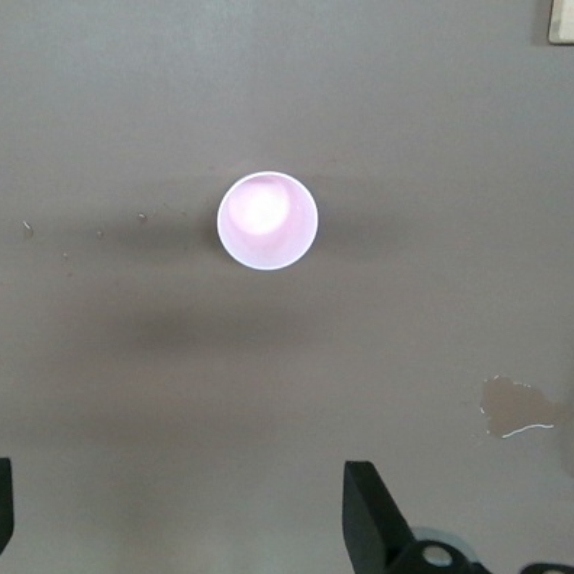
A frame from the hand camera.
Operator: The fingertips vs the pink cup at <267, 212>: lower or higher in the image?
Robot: lower
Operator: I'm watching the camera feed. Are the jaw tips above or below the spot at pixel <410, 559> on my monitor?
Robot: above
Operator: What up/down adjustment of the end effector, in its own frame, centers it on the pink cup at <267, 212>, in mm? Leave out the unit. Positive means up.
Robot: 76
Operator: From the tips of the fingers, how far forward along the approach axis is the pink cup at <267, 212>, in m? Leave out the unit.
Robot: 0.34
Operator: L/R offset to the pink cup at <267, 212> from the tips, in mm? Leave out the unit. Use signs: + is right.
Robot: 54
